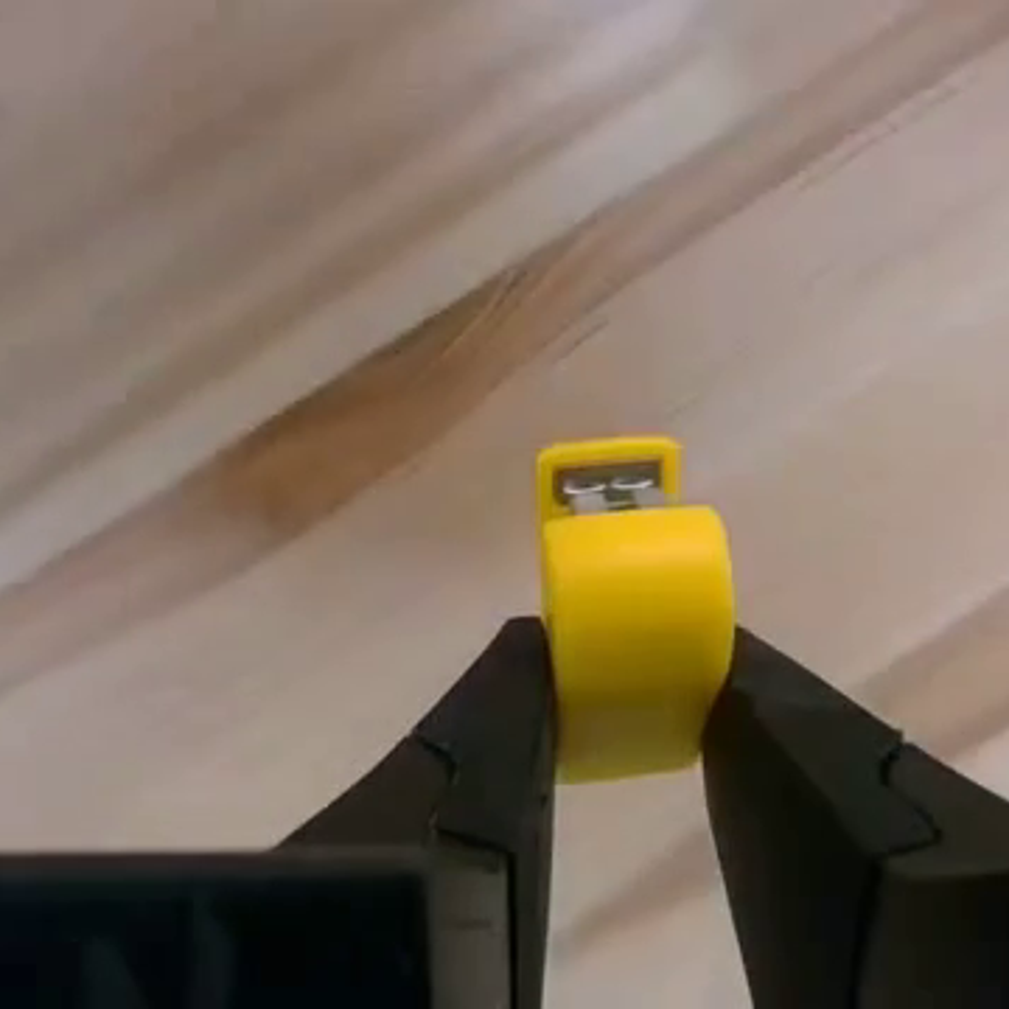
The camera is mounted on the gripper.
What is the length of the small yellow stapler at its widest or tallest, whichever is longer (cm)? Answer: 3.6 cm.
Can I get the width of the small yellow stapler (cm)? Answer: 1.8 cm.
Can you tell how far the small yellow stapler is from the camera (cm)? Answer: 8.4 cm.
